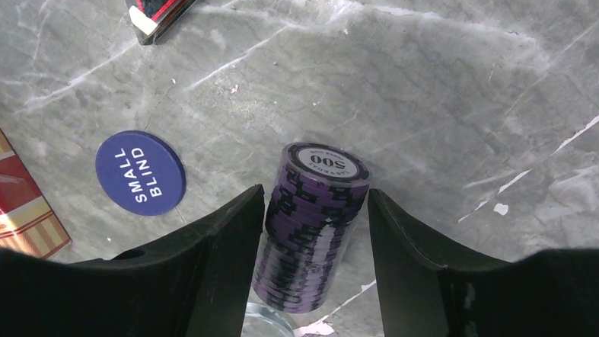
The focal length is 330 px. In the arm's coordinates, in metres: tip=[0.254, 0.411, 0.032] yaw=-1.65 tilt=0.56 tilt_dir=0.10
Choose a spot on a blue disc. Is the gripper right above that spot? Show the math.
Blue disc: pixel (138, 165)
Going straight down, the gripper lands at: (314, 194)
Offset right in the image ~ -0.094 m
Offset up in the image ~ 0.006 m
Image right, in the arm's axes = (cos(yaw), sin(yaw)) = (cos(-1.65), sin(-1.65)) = (-0.079, -0.997)
Image up, in the arm's axes = (-sin(yaw), cos(yaw)) = (0.997, -0.079)
Move = offset right * image right + offset up * image up = -0.094 * (-0.079, -0.997) + 0.006 * (0.997, -0.079) = (0.013, 0.093) m
New position = tip + move = (0.254, 0.411) + (0.013, 0.093) = (0.267, 0.504) m
Length of the move = sqrt(0.013**2 + 0.093**2) = 0.094 m
Lined up (within 0.02 m)? 0.094 >= 0.02, so no
